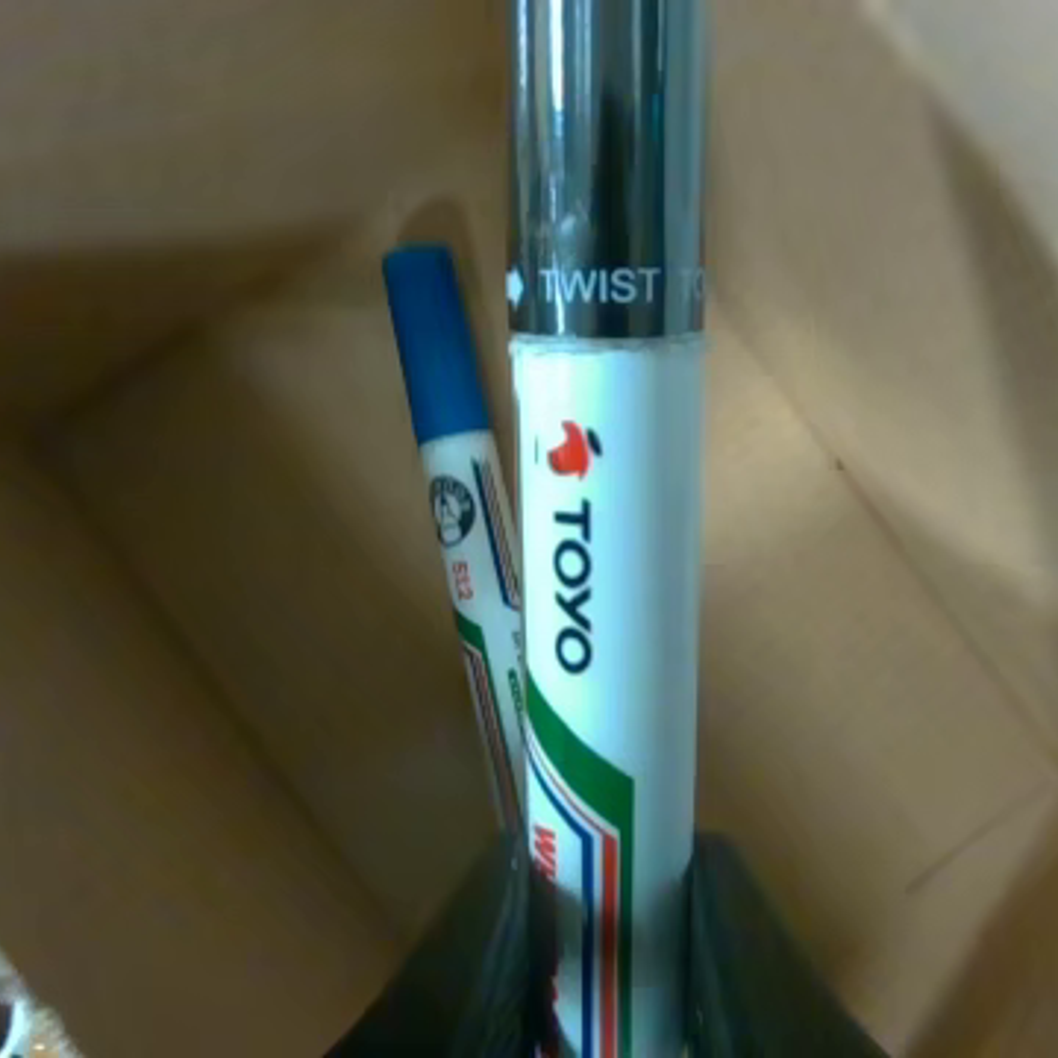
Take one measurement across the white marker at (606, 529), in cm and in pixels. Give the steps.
Physical size ≈ 1.4 cm
Edge pixels: (524, 529), (697, 529)
Size in pixels = 697 − 524 = 173 px
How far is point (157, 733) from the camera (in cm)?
15.9
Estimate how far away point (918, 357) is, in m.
0.15
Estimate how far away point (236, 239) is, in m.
0.17
